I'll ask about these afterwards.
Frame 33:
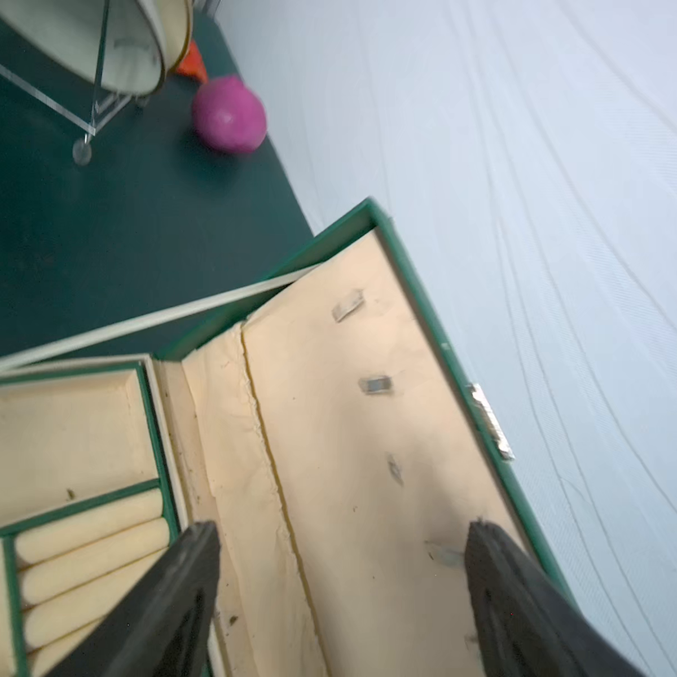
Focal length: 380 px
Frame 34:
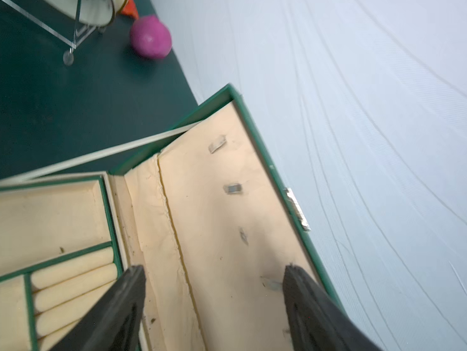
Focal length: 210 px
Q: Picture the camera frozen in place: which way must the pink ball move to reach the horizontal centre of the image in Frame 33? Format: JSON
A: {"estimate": "right"}
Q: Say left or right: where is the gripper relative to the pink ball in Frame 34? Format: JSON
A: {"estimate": "right"}
